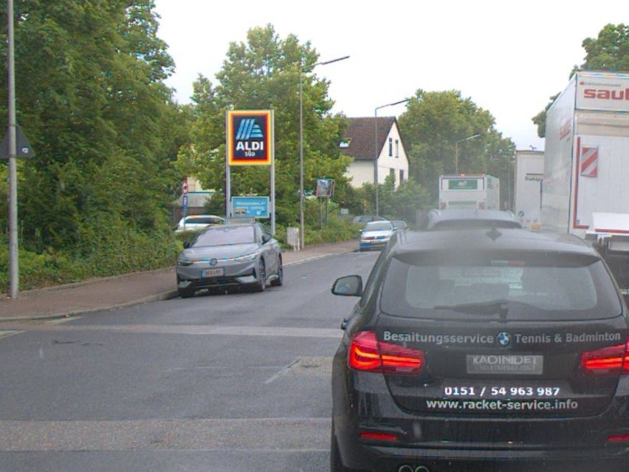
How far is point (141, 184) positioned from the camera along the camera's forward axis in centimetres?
3685

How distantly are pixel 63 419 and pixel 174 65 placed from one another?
102 ft

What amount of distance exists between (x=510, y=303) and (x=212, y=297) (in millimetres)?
19604

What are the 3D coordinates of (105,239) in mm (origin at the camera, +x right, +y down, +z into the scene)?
(-5119, 79, 30391)

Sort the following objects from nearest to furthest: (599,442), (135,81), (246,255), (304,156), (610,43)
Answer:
(599,442) → (246,255) → (135,81) → (304,156) → (610,43)

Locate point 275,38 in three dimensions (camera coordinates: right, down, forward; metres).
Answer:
(-2.20, -10.66, 67.94)

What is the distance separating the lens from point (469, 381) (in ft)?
19.1

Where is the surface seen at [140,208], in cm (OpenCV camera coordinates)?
(-493, -75, 3509)

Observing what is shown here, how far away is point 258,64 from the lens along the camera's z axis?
67.1 metres

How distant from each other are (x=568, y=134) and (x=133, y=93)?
17.5 m

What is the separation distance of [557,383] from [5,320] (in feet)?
51.4

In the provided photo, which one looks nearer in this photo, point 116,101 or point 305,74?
point 116,101

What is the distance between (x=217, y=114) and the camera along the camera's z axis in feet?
221

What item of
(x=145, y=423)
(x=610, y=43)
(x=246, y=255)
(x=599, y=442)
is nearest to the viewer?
(x=599, y=442)

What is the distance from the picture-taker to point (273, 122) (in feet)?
185

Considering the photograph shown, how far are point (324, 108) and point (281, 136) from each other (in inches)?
114

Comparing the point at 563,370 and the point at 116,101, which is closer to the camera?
the point at 563,370

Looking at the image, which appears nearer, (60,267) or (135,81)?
(60,267)

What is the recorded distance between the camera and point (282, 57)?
224 ft

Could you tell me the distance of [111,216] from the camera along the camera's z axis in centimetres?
3091

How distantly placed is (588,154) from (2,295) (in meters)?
11.7

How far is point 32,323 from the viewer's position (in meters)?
19.4

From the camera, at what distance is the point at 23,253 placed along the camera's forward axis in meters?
24.8
